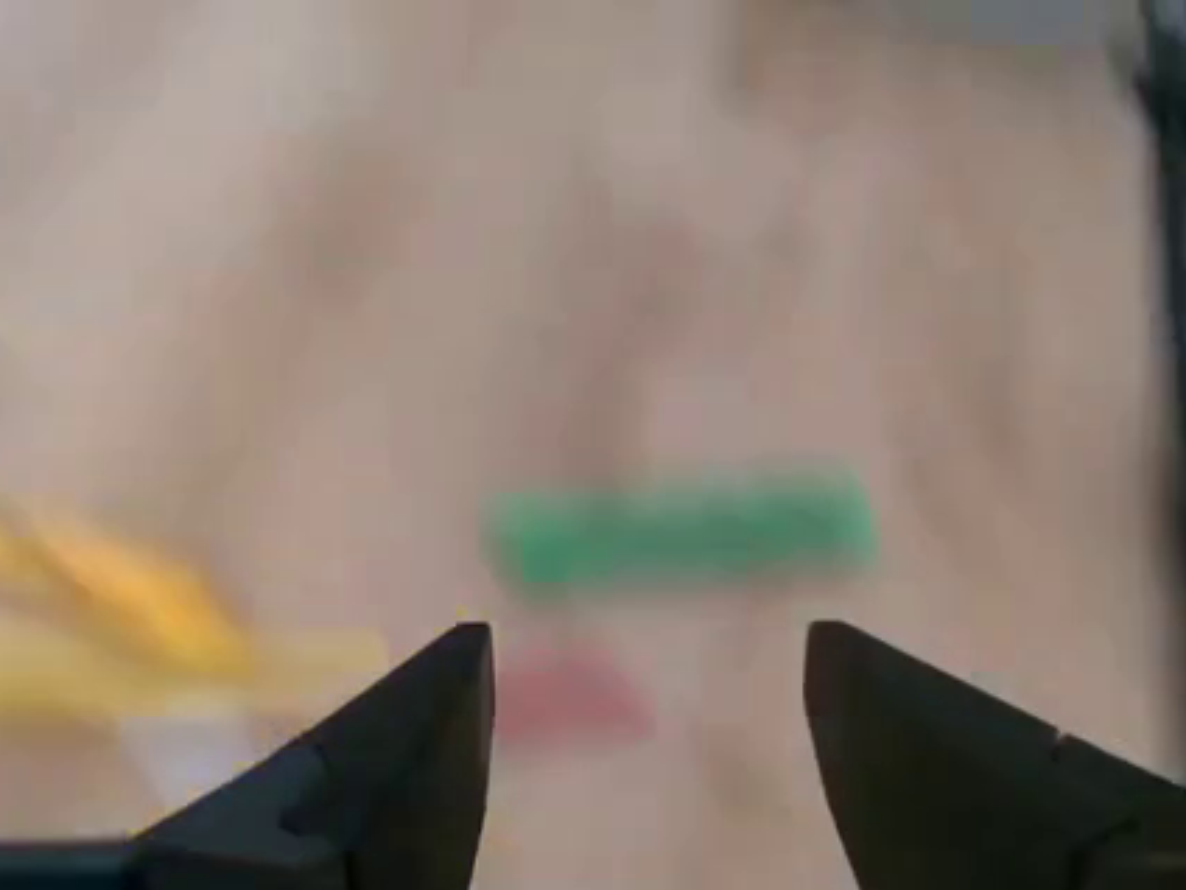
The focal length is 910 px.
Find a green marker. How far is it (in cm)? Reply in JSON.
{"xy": [700, 530], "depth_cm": 30.5}
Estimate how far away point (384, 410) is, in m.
0.311
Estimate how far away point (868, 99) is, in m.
0.421
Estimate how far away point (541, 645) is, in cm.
28.0
